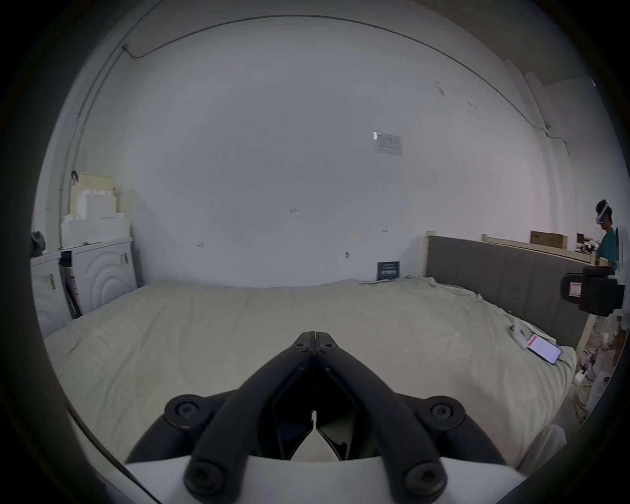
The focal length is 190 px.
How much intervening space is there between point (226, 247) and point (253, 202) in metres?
0.34

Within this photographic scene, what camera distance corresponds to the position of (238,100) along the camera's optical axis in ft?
3.14

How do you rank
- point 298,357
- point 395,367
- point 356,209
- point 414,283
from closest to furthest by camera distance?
1. point 298,357
2. point 395,367
3. point 414,283
4. point 356,209

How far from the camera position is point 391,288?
1008 mm

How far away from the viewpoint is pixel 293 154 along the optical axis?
1080mm

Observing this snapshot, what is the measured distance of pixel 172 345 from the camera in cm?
44.4

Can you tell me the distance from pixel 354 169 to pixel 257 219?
0.71 meters

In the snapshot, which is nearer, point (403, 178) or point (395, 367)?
point (395, 367)

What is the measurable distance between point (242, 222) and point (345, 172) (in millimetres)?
733

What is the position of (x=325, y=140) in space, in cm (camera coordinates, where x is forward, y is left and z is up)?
(108.4, -6.4, 74.0)

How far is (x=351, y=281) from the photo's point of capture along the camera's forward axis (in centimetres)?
118.9

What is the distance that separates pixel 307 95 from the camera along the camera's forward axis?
1009 mm

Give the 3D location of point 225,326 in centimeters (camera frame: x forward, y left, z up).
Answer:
(61.1, 33.7, -27.7)

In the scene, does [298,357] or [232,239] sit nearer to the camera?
[298,357]

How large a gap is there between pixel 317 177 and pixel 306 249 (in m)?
0.47

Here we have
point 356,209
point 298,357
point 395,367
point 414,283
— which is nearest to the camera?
point 298,357

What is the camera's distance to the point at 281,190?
110.9 centimetres

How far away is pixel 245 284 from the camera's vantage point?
1.17 m

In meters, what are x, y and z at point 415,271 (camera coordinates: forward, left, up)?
(1.293, -0.766, -0.144)

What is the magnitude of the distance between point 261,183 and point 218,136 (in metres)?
0.49

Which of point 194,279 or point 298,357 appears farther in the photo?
point 194,279

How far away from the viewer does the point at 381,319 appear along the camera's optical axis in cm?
67.3

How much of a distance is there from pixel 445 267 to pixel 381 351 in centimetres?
79.6
